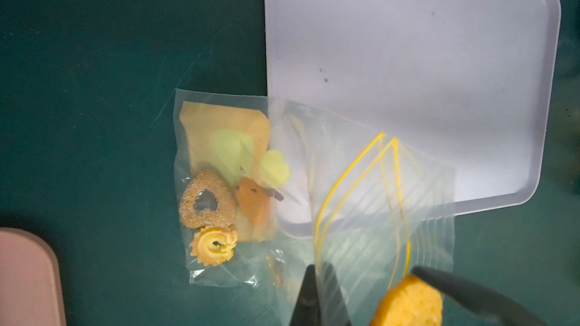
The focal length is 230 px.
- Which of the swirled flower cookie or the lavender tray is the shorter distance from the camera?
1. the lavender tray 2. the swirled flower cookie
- 2
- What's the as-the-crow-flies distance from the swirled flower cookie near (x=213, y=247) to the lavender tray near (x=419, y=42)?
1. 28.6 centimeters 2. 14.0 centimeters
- 1
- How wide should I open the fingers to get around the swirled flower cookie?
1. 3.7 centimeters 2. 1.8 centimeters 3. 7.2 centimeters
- 1
